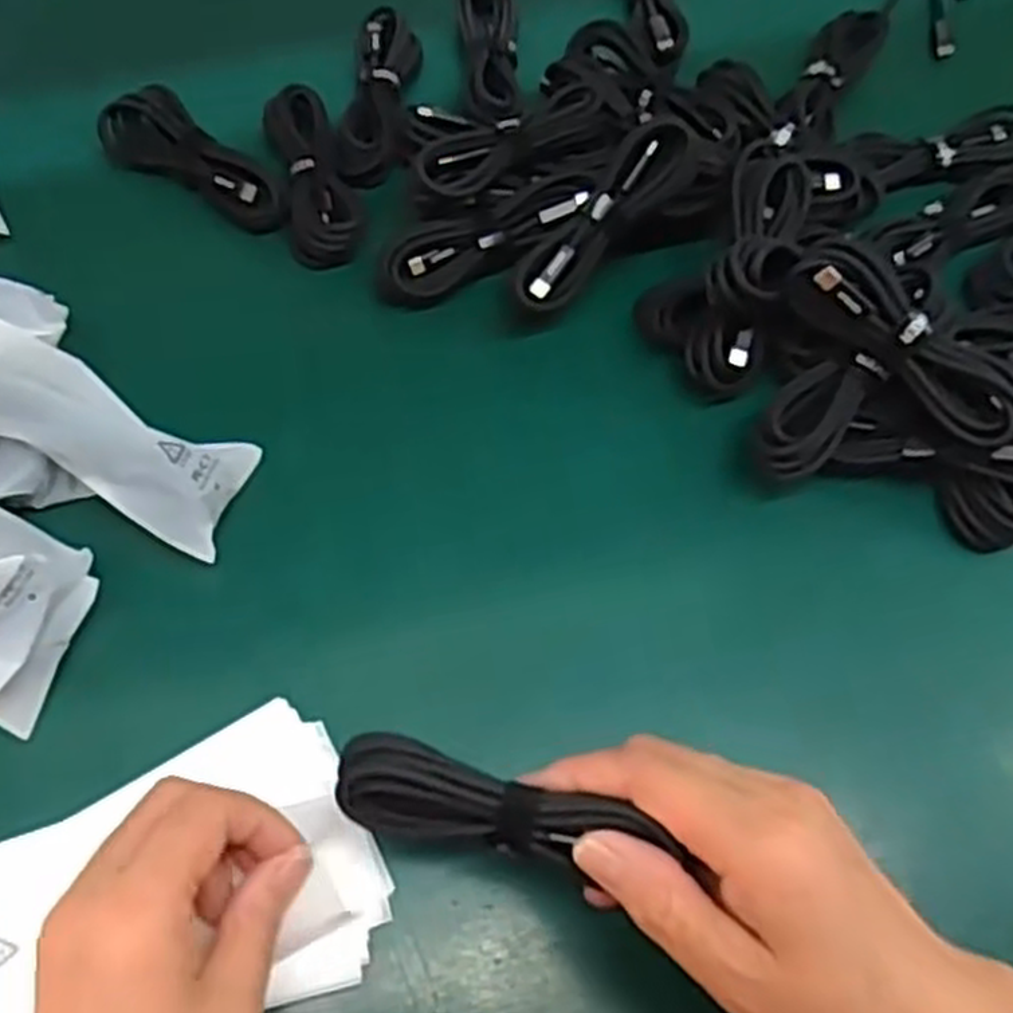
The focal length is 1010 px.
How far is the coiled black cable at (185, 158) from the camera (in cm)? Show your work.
Opposite edges: (98, 119), (285, 214)
Actual span ≈ 10.6 cm
Span in the image = √((285 − 98)² + (214 − 119)²) = 210 px
Depth = focal length × actual span ÷ span in the image = 1010 × 10.6 ÷ 210 = 51.0 cm
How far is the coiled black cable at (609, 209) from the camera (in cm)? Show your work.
Opposite edges: (688, 129), (516, 305)
Actual span ≈ 11.1 cm
Span in the image = √((688 − 516)² + (305 − 129)²) = 246 px
Depth = focal length × actual span ÷ span in the image = 1010 × 11.1 ÷ 246 = 45.6 cm
